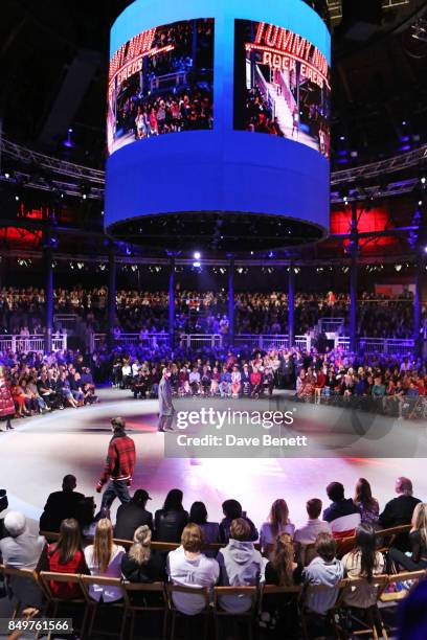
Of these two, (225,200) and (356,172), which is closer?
(225,200)

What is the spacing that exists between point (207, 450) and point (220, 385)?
674 centimetres

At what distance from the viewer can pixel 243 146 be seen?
959cm

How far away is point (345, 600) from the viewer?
455 cm

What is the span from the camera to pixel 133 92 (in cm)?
999

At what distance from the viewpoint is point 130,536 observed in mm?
5336

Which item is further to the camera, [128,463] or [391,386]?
[391,386]

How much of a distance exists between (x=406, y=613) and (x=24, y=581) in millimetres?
4375

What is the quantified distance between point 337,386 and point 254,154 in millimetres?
9256

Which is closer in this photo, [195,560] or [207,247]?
[195,560]

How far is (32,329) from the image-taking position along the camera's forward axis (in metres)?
24.1

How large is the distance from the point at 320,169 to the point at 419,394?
6.66 meters

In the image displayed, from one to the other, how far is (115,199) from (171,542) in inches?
276

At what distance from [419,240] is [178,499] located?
61.4 feet

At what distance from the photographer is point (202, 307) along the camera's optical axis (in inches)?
1206

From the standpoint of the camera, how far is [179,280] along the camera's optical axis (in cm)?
3519

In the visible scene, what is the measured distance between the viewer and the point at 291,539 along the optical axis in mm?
4727

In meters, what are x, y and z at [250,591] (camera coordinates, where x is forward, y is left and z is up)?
(4.24, -0.28, -2.01)

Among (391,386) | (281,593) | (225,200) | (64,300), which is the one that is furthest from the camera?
(64,300)

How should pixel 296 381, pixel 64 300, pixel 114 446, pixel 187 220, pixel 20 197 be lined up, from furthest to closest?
pixel 64 300
pixel 20 197
pixel 296 381
pixel 187 220
pixel 114 446

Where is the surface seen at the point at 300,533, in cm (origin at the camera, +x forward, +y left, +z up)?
(529, -81, -198)

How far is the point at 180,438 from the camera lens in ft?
38.5

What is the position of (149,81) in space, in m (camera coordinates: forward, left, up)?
(9.73, 1.09, 4.07)
